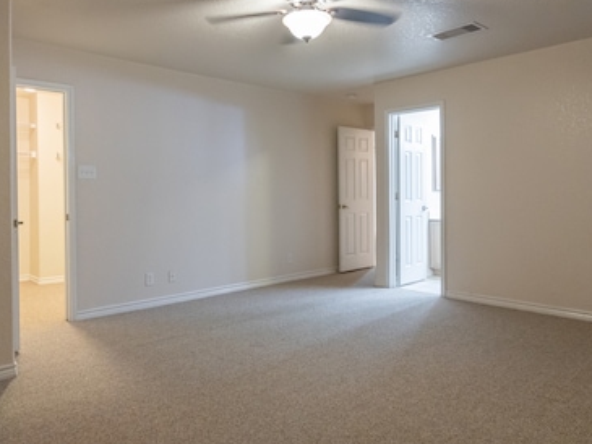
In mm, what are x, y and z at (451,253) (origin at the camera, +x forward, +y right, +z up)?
(5260, 1630, -320)

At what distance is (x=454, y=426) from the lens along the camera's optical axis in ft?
8.22

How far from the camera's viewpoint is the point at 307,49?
4234mm

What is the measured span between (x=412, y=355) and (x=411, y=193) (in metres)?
2.93

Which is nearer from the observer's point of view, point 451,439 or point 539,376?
point 451,439

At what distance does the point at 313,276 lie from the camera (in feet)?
21.3

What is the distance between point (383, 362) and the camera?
11.0 feet

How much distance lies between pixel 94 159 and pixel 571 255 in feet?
14.5

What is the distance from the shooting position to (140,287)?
4.64m

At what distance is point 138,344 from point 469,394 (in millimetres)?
2309

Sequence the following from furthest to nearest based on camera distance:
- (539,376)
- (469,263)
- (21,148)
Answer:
(21,148), (469,263), (539,376)

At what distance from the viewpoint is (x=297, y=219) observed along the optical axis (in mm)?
6273

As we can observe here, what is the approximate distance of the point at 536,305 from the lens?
4.74 m

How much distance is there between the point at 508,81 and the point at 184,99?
3.25m

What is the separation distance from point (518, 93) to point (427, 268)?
105 inches

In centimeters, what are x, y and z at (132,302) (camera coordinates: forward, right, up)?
(458, -163, -79)

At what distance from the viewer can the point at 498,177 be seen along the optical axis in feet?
16.0

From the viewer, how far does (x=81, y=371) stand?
120 inches

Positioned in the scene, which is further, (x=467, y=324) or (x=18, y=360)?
(x=467, y=324)

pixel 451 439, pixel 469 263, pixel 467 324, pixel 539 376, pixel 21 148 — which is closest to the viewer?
pixel 451 439

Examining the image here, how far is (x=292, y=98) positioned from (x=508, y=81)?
100 inches

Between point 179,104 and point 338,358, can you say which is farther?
point 179,104

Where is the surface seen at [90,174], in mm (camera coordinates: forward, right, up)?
(4208, -1928, 449)
